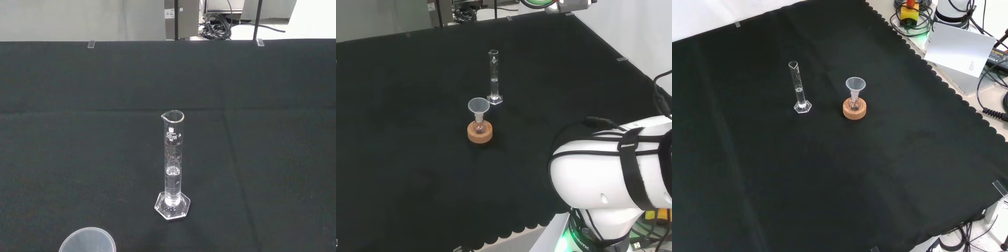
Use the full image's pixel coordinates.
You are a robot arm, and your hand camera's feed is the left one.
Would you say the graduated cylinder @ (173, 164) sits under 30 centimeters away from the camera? no
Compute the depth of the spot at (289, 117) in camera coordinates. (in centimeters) Maybe 78.3 centimeters.
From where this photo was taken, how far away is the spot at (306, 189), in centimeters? That's 63.1 centimeters.
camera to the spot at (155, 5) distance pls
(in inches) The depth is 81.0 inches.
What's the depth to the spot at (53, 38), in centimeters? Approximately 210.2 centimeters.
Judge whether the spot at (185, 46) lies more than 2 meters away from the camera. no
